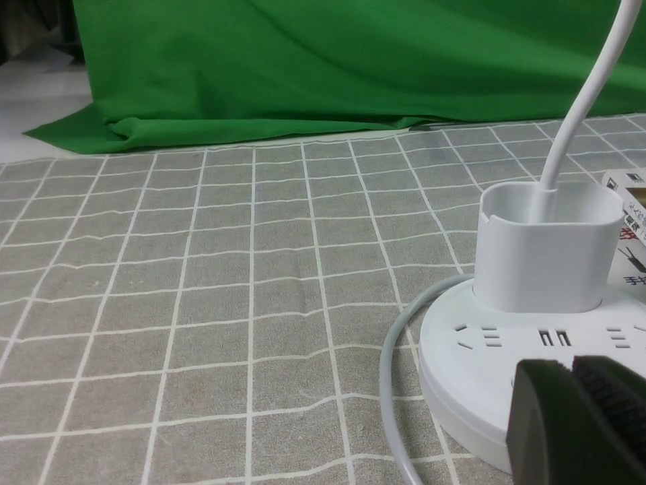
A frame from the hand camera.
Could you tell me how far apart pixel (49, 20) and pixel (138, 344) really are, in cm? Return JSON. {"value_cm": 106.1}
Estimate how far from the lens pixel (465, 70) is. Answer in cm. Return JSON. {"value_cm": 59.9}
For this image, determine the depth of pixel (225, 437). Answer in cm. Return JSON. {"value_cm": 30.3}
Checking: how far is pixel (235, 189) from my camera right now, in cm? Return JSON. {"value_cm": 53.5}
